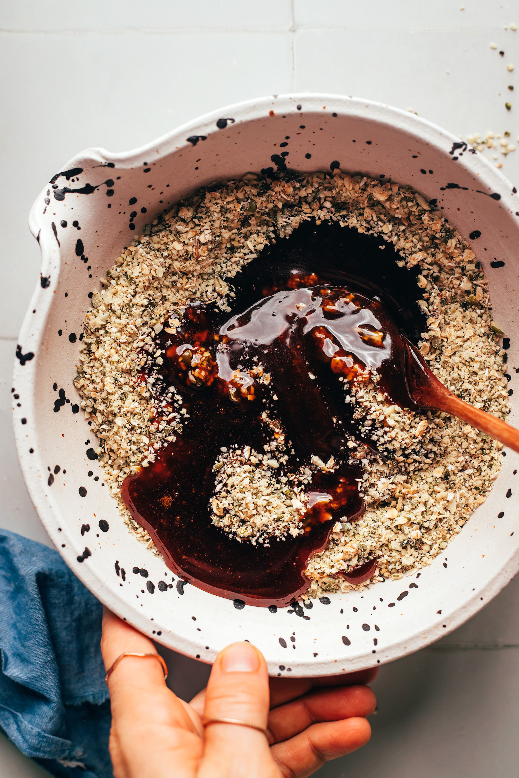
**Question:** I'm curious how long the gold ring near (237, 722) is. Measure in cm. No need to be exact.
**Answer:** Around 2 cm.

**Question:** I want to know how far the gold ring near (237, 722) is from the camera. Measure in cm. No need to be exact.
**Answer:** Around 17 cm.

